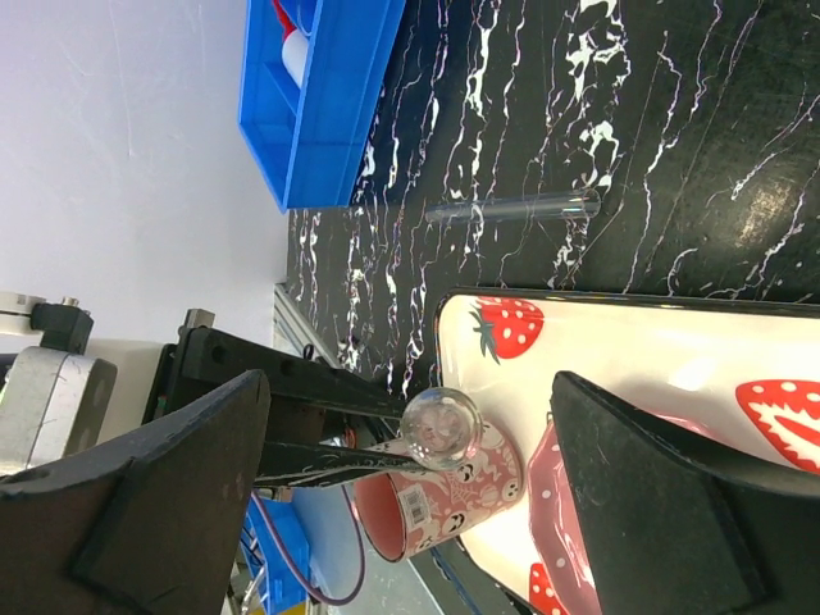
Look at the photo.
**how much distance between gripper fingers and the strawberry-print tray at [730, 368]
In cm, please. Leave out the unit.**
20.4

